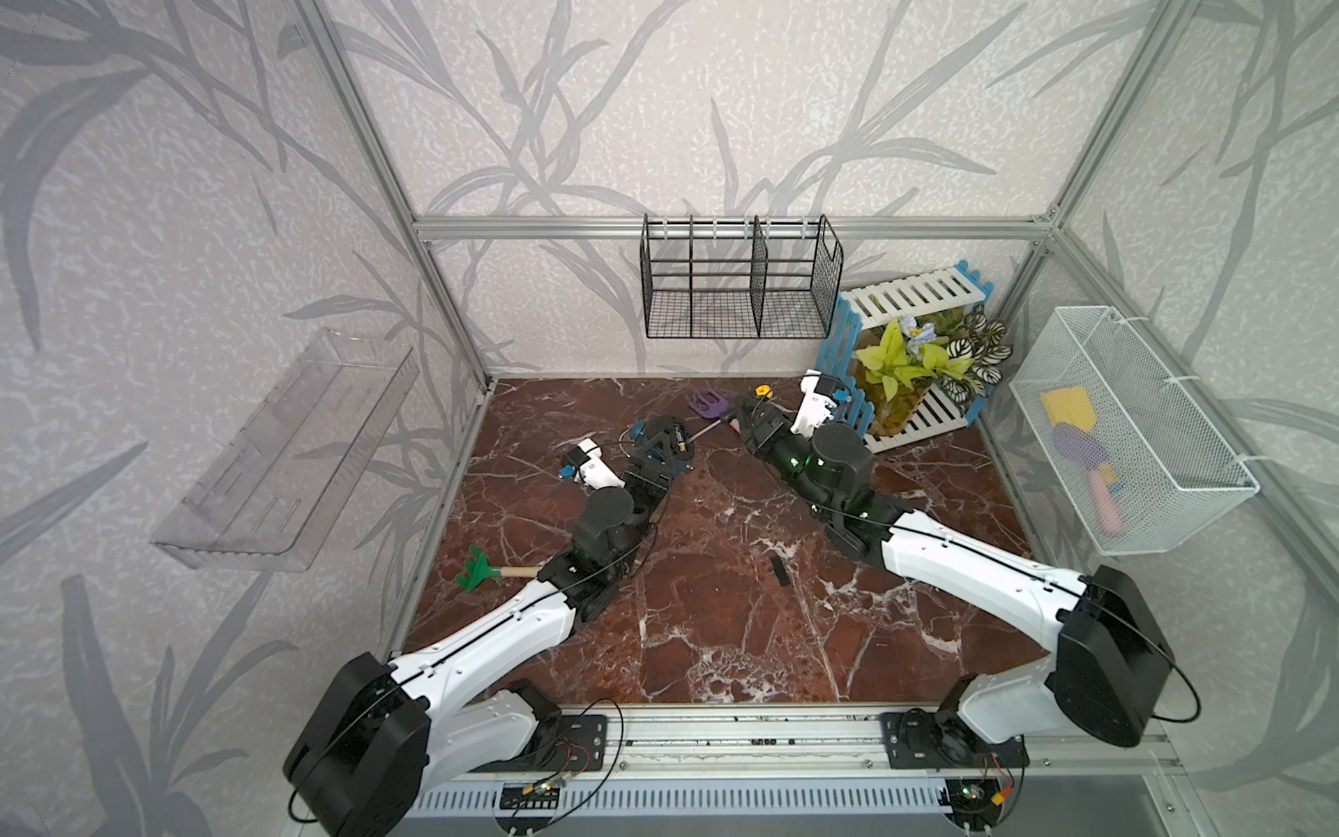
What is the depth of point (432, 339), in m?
1.069
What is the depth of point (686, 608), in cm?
88.4
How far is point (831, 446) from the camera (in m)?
0.578
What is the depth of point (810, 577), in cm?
91.7
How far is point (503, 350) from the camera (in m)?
1.210
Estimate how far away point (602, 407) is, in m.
1.179
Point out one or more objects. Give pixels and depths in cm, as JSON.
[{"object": "black battery cover", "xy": [780, 571], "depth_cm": 93.1}, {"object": "green potted plant", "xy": [955, 353], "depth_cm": 89.9}]
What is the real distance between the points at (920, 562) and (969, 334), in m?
0.538
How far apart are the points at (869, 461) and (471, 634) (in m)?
0.444
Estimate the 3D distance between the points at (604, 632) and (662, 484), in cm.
33.5
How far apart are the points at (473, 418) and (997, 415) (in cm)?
122.6
